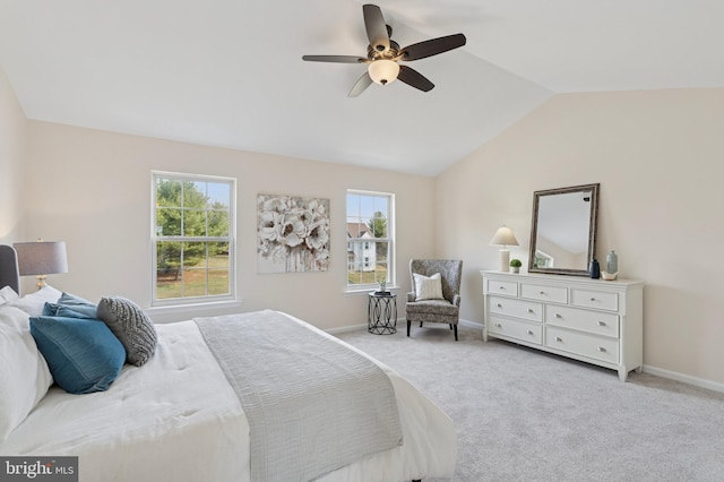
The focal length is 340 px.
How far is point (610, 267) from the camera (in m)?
3.47
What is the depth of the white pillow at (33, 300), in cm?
178.9
